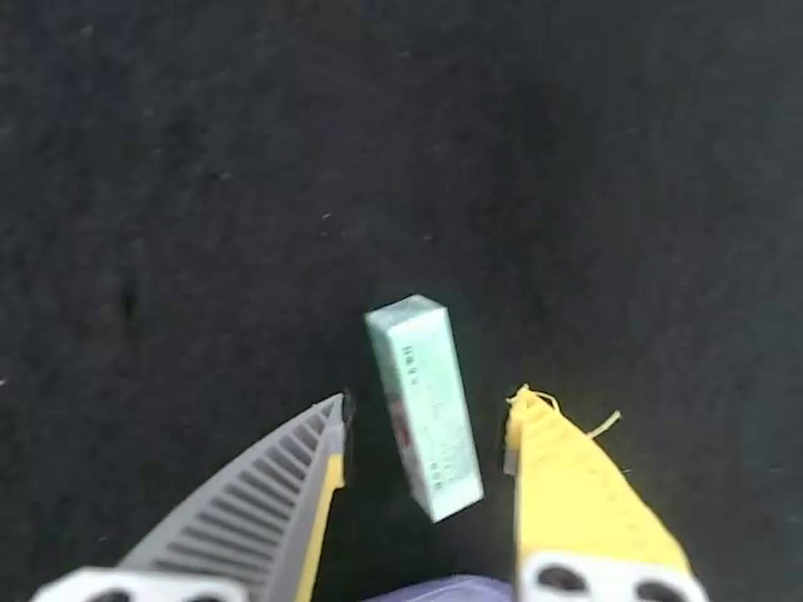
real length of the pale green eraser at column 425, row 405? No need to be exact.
In real life, the pale green eraser at column 425, row 405 is about 0.06 m long.
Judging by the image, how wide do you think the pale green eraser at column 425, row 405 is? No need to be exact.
A gripper closing on the pale green eraser at column 425, row 405 needs an opening of about 0.02 m.
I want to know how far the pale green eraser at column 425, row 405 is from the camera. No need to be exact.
The z-distance from the camera to the pale green eraser at column 425, row 405 is 0.15 m.
